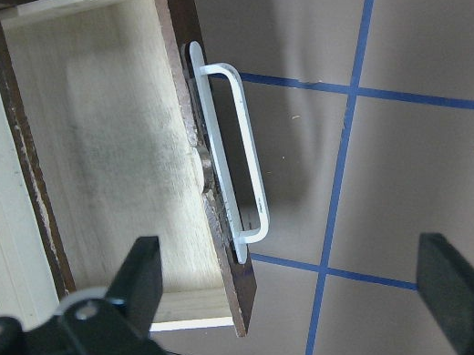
- Looking at the picture, what's the actual width of the handle @ (243, 237)?
- 3.6 cm
- Length of the handle @ (243, 237)?
- 15.7 cm
- What distance is the handle @ (243, 237) from the camera at?
- 37.3 cm
